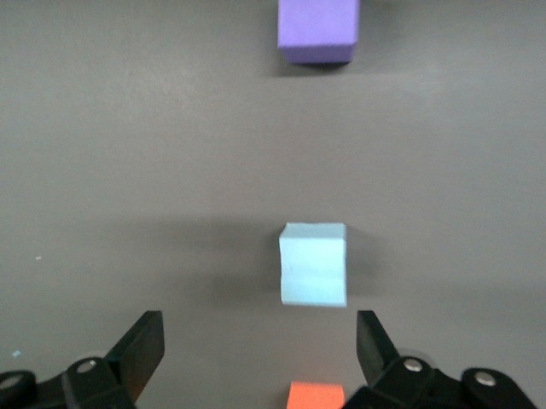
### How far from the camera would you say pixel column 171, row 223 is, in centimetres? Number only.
37.5

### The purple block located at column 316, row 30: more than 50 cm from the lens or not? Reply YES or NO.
NO.

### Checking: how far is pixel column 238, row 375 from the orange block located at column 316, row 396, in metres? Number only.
0.096

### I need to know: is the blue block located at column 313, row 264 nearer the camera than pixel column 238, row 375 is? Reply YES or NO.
YES.

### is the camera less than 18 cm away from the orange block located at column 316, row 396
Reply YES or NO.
NO.

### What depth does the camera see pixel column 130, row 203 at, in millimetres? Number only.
379

